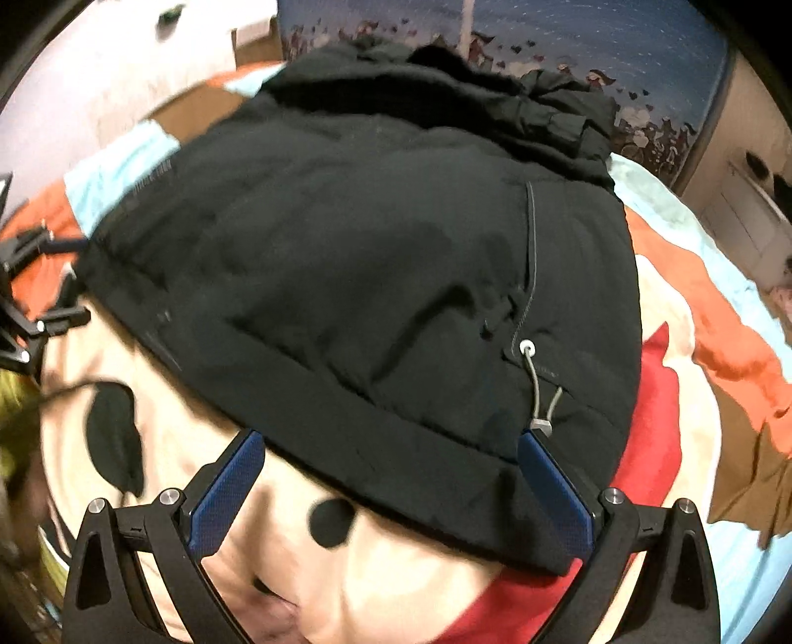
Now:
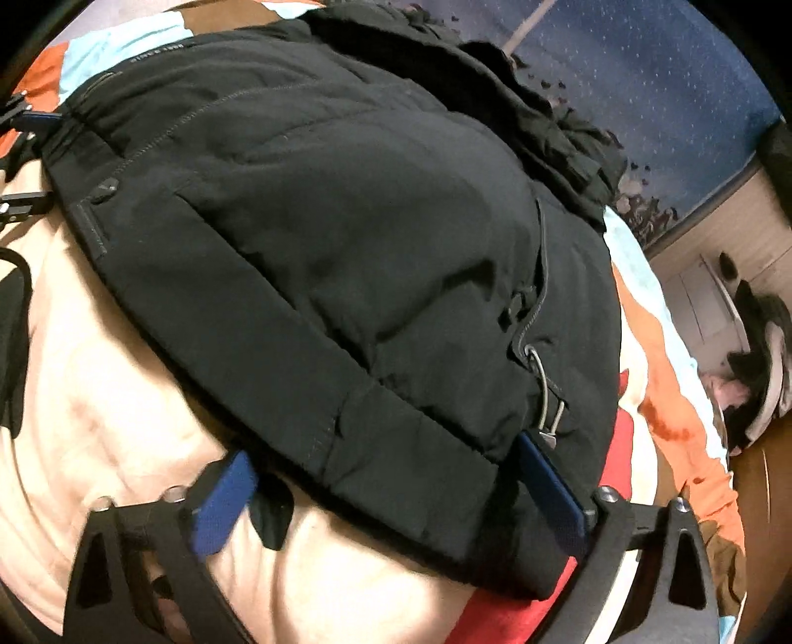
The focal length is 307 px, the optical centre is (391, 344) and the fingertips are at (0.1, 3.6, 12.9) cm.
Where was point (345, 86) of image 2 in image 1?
[317, 158]
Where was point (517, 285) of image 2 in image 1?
[505, 289]
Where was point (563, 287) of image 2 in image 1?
[558, 271]
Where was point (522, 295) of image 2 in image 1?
[510, 297]
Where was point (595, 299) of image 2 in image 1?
[601, 270]
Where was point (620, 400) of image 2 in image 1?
[661, 358]
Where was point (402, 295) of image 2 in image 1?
[386, 341]
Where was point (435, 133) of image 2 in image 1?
[398, 180]
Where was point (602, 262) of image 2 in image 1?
[609, 223]
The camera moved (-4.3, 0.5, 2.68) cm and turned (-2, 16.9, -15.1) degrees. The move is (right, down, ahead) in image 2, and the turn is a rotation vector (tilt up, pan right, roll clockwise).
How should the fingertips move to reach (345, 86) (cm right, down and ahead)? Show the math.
Same point in image 1: (317, 158)
Lens distortion: too large to triangulate
Estimated depth ~ 15.6 cm
Right of the camera ~ -3.2 cm
Down from the camera ~ -18.1 cm
Offset = (right, down, depth) - fingertips = (-3.2, -18.1, 15.6) - (0.1, 3.6, 12.9) = (-3.3, -21.7, 2.7) cm
Between the fingers? no
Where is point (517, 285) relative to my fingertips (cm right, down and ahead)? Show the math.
Same point in image 1: (505, 289)
Lens distortion: small
Without the rotation = (505, 289) rotated by (2, -16.9, 15.1) degrees = (422, 300)
Shift in x = 422 - 517 = -95 px
Pixels from centre = 422 - 391 = 31 px
Depth = (focal length * move right - pixels from centre * move ahead) / shift = (307 * (-4.3) - 31 * 2.68) / (-95) = (-1320.1 - 83.08) / (-95) = -1403.18 / (-95) = 14.8 cm
Right of the camera ~ 6.5 cm
Down from the camera ~ -3.0 cm
Offset = (right, down, depth) - fingertips = (6.5, -3.0, 14.8) - (0.1, 3.6, 12.9) = (6.4, -6.6, 1.9) cm
Between the fingers? no
